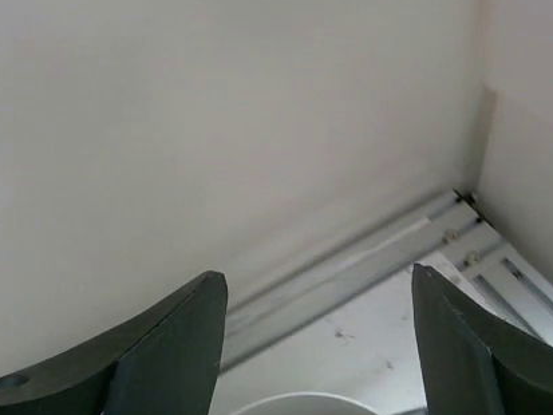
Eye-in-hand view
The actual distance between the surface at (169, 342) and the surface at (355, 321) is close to 32.0 cm.
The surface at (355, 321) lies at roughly 40.5 cm from the camera.
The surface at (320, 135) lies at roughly 35.0 cm from the camera.
